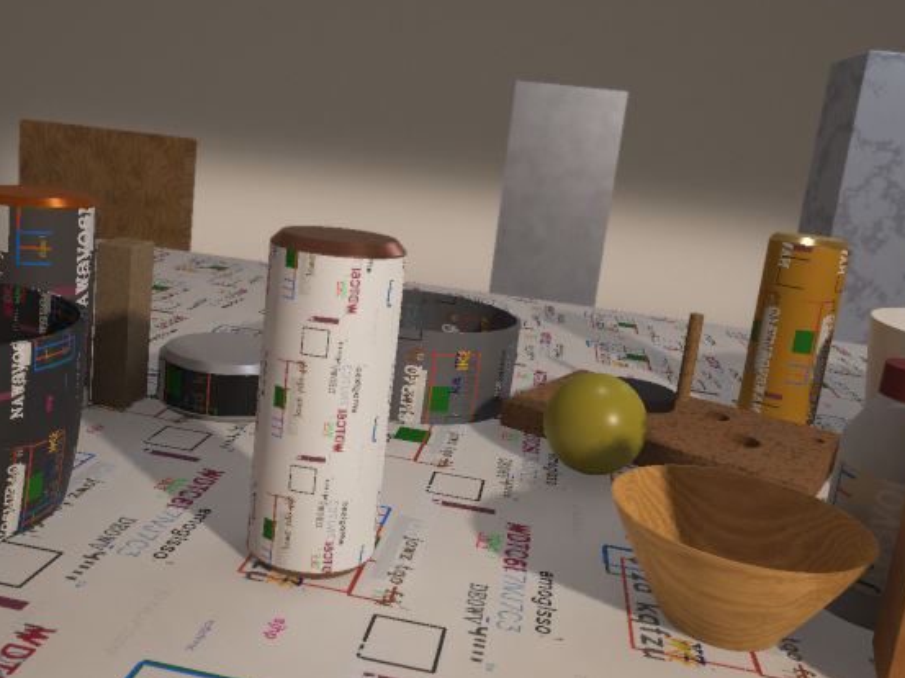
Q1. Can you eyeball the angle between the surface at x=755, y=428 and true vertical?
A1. 89 deg.

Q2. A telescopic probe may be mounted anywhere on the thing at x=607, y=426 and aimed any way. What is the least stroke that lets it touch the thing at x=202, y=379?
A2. 15.1cm.

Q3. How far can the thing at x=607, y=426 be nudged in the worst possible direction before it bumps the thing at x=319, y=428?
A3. 14.0cm.

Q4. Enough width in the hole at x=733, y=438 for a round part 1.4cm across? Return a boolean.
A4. True

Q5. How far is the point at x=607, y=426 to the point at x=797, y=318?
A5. 22.4cm.

